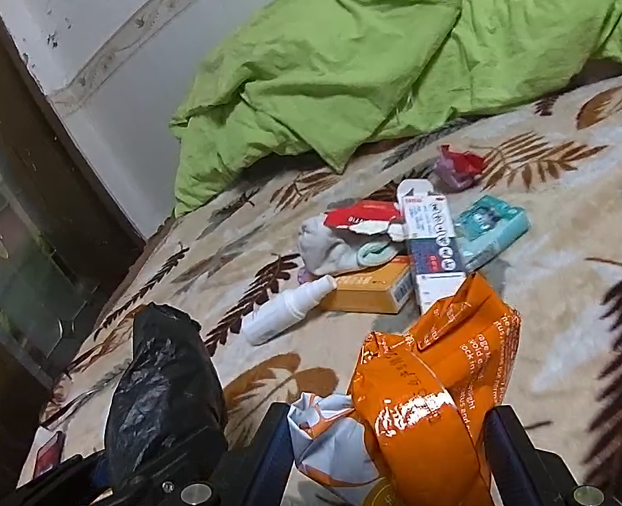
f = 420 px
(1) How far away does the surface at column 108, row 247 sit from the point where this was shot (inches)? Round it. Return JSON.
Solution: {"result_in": 47}
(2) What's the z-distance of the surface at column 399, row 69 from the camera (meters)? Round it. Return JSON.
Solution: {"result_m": 0.60}
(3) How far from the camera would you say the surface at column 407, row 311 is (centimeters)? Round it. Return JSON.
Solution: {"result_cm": 32}
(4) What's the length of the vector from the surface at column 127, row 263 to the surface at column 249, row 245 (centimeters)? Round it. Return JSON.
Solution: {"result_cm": 82}
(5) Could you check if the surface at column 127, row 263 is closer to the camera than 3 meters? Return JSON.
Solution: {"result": true}
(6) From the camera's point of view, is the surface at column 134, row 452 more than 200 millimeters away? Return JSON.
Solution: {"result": false}
